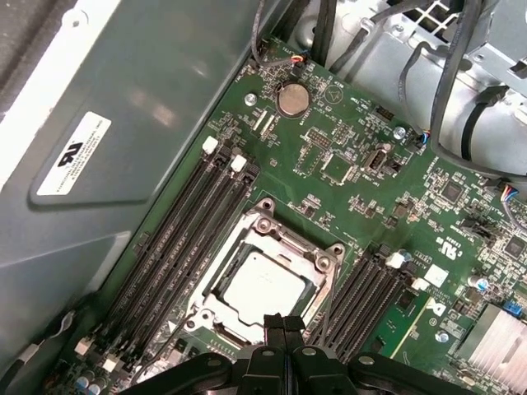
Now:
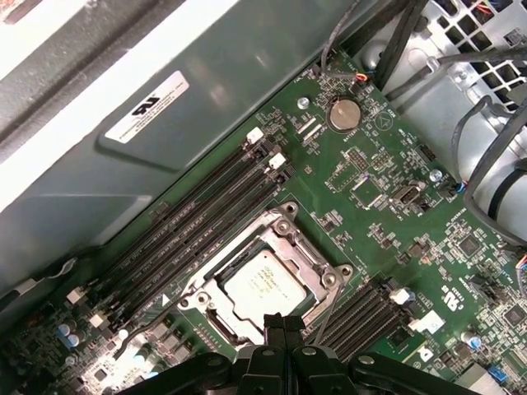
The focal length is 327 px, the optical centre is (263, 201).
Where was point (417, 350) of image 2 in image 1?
[427, 308]
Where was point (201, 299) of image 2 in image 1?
[205, 316]
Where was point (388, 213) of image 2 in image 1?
[363, 182]
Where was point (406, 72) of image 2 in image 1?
[344, 40]
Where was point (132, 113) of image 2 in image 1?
[59, 165]
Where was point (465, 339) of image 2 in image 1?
[472, 283]
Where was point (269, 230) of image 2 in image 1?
[251, 231]
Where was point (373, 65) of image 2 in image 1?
[310, 42]
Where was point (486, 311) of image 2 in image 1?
[485, 250]
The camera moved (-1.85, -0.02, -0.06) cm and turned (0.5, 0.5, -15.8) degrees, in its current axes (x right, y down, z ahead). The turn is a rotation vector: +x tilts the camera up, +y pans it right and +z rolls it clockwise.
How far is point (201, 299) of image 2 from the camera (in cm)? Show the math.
Same point in image 1: (205, 316)
Lens distortion: small
Corrected for the turn = (205, 316) rotated by (-0.5, -0.5, 15.8) degrees = (172, 299)
Shift in x = 172 - 201 = -29 px
Pixels from centre = 172 - 263 = -91 px
Depth = (focal length × move right - pixels from centre × move ahead) / shift = (327 × (-1.85) - (-91) × (-0.06)) / (-29) = (-604.95 - 5.46) / (-29) = -610.41 / (-29) = 21.0 cm
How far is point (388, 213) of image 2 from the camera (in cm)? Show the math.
Same point in image 1: (363, 182)
Lens distortion: small
Corrected for the turn = (363, 182) rotated by (-0.5, -0.5, 15.8) degrees = (361, 212)
Shift in x = 361 - 388 = -27 px
Pixels from centre = 361 - 263 = 98 px
Depth = (focal length × move right - pixels from centre × move ahead) / shift = (327 × (-1.85) - 98 × (-0.06)) / (-27) = (-604.95 - (-5.88)) / (-27) = -599.07 / (-27) = 22.2 cm
